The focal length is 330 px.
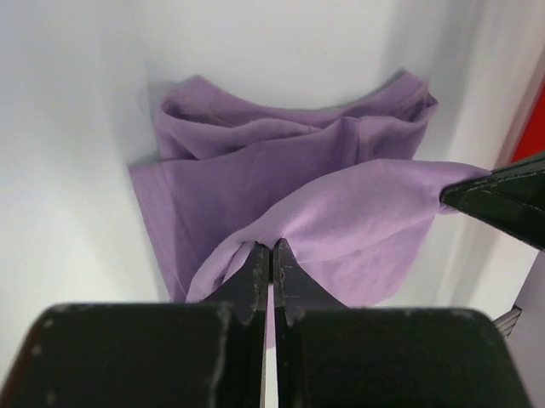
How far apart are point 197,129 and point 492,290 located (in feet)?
2.115

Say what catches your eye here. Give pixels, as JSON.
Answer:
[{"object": "purple cloth", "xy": [341, 212]}]

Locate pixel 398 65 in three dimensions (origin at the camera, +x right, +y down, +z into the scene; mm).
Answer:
(101, -115, 273)

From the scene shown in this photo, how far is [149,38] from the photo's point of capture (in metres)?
0.178

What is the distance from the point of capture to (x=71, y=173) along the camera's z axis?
0.185m

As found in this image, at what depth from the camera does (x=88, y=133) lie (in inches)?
7.16

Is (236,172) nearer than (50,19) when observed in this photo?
No

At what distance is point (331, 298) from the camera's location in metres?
0.083

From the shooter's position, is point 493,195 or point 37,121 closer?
point 37,121

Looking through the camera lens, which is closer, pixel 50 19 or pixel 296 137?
pixel 50 19

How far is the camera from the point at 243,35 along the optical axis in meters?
0.201

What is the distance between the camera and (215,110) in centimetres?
21.1

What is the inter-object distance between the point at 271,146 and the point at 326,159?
52 millimetres

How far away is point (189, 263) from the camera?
243 millimetres

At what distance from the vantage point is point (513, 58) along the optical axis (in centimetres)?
35.5

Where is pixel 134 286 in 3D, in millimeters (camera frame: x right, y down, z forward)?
(-99, 56, 233)

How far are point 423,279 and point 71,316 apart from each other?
485mm

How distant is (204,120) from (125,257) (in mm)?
105
